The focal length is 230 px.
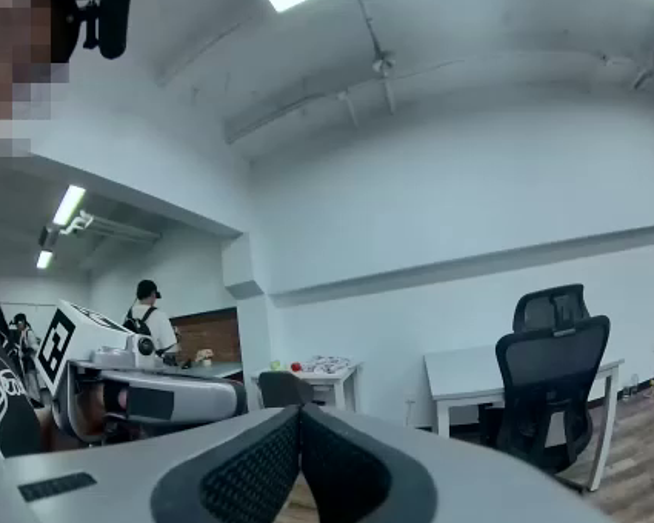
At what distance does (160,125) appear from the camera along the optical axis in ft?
4.717

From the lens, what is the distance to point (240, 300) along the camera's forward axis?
7.420 feet

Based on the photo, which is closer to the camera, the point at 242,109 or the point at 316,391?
the point at 316,391

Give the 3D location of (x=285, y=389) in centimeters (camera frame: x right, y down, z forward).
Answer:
(-27.8, 88.4, 143.3)

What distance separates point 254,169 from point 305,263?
1.313m

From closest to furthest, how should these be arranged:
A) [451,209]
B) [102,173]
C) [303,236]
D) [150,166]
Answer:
[102,173], [150,166], [451,209], [303,236]

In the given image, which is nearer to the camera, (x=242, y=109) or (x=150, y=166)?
(x=150, y=166)

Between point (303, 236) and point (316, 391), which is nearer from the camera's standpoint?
point (316, 391)

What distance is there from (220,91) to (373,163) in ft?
5.180

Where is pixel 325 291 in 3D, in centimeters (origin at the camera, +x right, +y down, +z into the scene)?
(-1.3, 27.7, 213.6)

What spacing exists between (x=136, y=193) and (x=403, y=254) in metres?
2.016

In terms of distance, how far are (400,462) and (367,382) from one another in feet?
6.866

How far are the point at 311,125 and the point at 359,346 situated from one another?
2221 millimetres

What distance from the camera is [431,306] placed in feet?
5.979

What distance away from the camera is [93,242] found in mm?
3109

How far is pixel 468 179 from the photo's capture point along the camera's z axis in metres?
1.776

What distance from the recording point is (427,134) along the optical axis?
6.388ft

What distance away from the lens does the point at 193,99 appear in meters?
1.773

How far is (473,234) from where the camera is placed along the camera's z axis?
5.596 feet

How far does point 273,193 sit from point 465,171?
181.9 cm

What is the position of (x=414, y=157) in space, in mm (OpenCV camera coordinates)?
(777, -922, 1954)

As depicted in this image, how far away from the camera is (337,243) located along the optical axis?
6.769 feet

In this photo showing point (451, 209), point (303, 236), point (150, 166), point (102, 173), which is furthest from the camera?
point (303, 236)
